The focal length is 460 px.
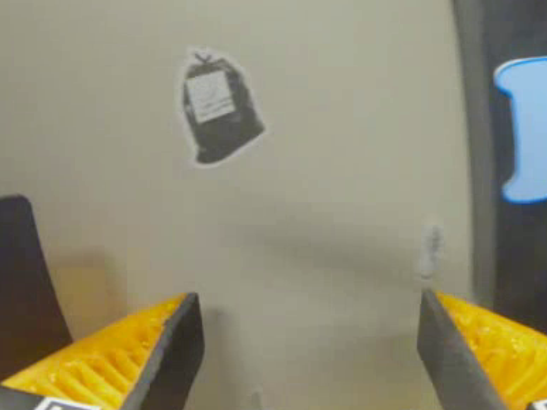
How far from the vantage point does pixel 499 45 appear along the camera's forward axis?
68.8 cm

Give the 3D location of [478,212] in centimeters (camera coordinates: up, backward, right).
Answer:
(-1.1, -30.2, 14.1)

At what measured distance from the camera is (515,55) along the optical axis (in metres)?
0.686

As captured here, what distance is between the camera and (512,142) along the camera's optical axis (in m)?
0.735

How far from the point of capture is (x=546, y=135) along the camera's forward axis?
28.02 inches

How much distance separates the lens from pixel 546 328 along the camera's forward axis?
0.855 m

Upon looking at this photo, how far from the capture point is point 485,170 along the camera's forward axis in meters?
0.294

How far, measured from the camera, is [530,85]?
0.691m

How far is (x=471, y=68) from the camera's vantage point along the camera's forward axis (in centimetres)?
27.5

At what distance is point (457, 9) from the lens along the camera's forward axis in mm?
266
